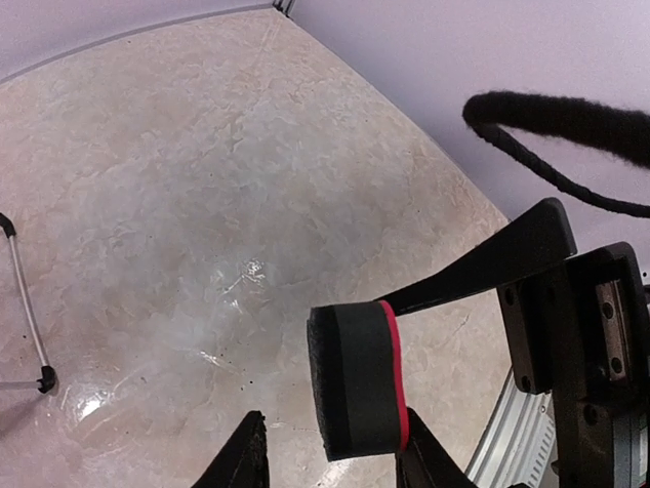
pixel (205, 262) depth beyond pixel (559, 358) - 19.9 cm.
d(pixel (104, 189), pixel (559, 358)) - 37.2 cm.
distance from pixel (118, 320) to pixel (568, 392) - 30.2 cm.
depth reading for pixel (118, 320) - 25.8 cm.
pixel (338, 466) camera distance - 27.3 cm.
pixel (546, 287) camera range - 12.3 cm.
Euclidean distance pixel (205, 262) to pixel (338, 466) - 21.7 cm.
